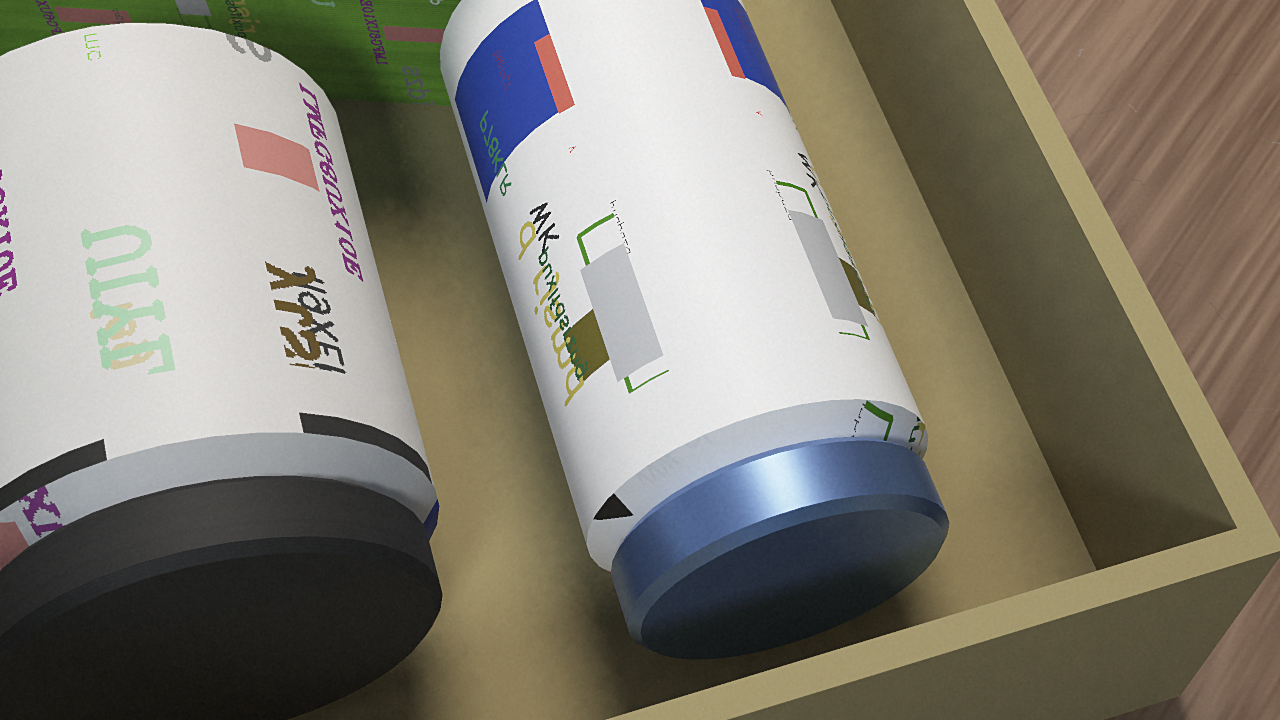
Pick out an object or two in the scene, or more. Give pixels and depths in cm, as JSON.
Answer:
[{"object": "jar", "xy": [195, 392], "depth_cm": 28.7}]

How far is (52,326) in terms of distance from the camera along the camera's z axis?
29.4 centimetres

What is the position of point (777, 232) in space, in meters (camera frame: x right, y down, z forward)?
(0.026, -0.024, 0.325)

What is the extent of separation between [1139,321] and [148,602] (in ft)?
0.58

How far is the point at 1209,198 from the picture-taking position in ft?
1.33

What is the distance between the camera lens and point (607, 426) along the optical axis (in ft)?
1.03

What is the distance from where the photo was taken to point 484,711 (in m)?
0.35

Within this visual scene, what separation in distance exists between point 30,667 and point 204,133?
10.1 cm

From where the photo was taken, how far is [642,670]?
0.35 metres

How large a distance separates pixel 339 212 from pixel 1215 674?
7.85 inches

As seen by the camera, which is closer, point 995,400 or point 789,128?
point 789,128

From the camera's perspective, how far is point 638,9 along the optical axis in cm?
34.9

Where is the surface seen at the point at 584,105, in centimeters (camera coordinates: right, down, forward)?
(-1.1, -5.0, 33.9)

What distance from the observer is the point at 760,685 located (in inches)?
10.80

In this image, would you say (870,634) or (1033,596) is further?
(870,634)

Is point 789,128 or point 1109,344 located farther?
point 789,128

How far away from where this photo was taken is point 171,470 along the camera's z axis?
0.28m

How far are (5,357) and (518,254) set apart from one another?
10.0cm
